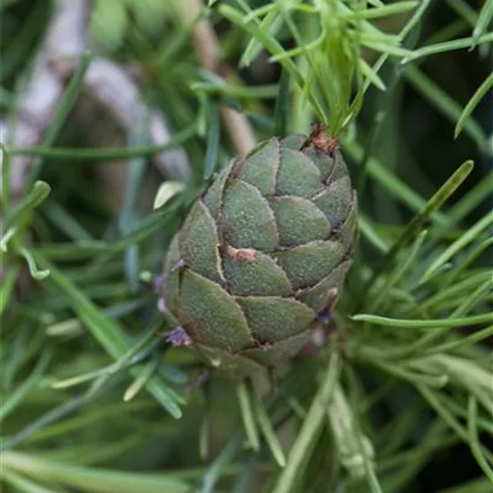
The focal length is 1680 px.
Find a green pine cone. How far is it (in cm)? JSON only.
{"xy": [263, 254], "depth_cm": 19.9}
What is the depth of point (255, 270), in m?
0.199
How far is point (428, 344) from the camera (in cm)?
22.5
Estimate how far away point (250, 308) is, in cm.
20.1
